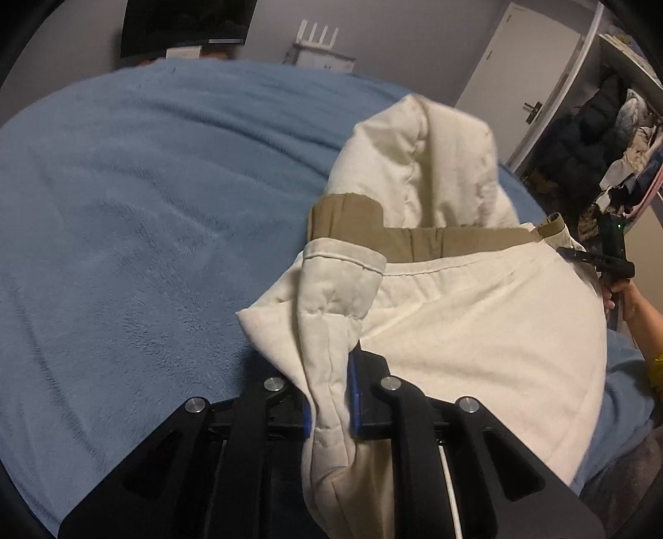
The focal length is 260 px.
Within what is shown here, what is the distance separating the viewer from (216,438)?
0.065m

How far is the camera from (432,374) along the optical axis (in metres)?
0.123

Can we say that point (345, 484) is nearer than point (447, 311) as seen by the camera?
Yes

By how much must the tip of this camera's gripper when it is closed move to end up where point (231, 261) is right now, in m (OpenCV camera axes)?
(-0.063, -0.042, 0.019)

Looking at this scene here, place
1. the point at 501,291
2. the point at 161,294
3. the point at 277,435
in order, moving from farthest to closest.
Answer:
the point at 501,291 > the point at 161,294 > the point at 277,435

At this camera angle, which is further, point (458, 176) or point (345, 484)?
point (458, 176)

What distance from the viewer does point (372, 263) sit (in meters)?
0.120

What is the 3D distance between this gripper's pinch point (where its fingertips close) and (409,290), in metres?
0.052

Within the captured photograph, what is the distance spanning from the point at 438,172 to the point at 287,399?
0.195 metres

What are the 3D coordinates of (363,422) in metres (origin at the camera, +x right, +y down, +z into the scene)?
(0.009, 0.046, 0.069)

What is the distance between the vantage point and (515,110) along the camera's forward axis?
1.451m

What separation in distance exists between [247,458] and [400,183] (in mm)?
185

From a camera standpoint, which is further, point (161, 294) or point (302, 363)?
point (161, 294)

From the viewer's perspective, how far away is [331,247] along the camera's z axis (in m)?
0.112

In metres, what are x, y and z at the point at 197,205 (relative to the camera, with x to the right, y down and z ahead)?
(-0.097, -0.048, 0.160)

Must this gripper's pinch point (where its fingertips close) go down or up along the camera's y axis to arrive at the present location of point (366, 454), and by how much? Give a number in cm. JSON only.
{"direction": "down", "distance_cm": 3.5}

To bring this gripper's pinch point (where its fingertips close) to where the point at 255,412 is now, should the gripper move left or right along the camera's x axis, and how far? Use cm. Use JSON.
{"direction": "left", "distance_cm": 2.4}

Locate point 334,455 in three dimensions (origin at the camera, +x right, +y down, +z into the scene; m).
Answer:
(0.001, 0.067, 0.077)

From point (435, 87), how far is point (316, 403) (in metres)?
2.419

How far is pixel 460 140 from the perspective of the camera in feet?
0.590

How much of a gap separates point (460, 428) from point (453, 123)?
0.712ft

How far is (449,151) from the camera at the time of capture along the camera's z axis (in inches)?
7.17

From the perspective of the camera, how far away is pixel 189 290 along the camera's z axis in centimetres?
13.1

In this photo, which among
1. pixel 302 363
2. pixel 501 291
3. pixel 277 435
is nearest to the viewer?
pixel 277 435

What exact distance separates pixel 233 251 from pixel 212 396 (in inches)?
3.47

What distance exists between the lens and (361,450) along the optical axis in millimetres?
79

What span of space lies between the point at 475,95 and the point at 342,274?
2.738m
